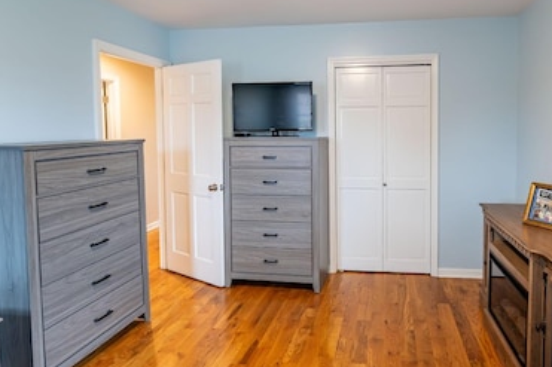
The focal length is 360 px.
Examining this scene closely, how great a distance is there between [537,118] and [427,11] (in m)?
1.23

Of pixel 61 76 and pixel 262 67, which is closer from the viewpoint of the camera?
pixel 61 76

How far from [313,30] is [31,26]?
2024 mm

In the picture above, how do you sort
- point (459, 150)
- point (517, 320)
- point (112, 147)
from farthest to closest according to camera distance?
1. point (459, 150)
2. point (112, 147)
3. point (517, 320)

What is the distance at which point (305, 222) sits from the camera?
3147 mm

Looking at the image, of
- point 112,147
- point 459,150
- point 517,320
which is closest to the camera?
point 517,320

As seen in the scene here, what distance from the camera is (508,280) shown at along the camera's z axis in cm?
228

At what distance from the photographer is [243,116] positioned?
3.45 metres

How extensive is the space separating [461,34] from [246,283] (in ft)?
9.68

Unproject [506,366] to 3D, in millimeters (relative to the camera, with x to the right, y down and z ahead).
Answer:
(1323, 1043, 1966)

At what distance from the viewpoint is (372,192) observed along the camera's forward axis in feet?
11.0

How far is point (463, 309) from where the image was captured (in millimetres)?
2643

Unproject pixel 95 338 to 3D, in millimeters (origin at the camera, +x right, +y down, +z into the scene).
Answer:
(-995, 875, 2478)

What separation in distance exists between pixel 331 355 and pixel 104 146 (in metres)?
1.87

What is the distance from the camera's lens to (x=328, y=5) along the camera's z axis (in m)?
2.70

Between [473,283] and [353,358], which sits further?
[473,283]

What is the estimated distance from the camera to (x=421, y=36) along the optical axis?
2.97 metres

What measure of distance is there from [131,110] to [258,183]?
2615 mm

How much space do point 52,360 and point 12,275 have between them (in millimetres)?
488

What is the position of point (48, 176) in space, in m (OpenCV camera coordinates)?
(-1.11, -0.06, 2.11)

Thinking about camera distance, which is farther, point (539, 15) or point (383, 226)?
point (383, 226)

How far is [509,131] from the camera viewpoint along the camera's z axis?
112 inches

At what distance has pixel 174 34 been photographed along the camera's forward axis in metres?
3.72
